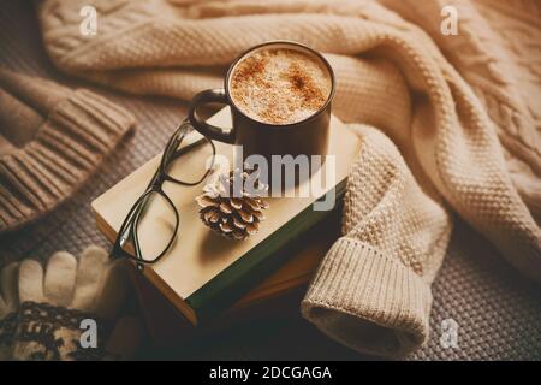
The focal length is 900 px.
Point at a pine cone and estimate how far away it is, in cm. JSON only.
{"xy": [233, 205], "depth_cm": 66.2}
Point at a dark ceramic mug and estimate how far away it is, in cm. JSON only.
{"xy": [262, 131], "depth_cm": 64.6}
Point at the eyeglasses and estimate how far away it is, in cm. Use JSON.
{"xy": [159, 201], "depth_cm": 69.3}
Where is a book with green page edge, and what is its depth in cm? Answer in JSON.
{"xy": [212, 254], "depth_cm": 66.9}
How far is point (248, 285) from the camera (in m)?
0.708
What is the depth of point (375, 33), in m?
0.797
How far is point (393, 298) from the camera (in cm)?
69.3
